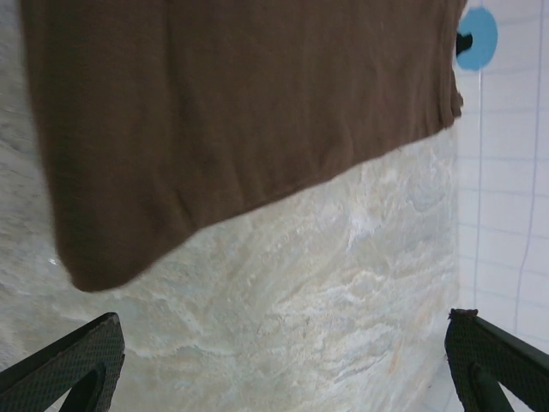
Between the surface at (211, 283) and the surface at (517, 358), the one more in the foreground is the surface at (517, 358).
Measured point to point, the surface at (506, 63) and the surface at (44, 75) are 59.4 cm apart.
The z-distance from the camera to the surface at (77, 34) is 14.7 cm.
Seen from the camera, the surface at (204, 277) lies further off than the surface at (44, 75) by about 8.4 cm.
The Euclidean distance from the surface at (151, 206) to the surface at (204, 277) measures 6.7 cm.
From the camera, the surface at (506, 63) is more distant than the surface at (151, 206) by 32.1 cm.
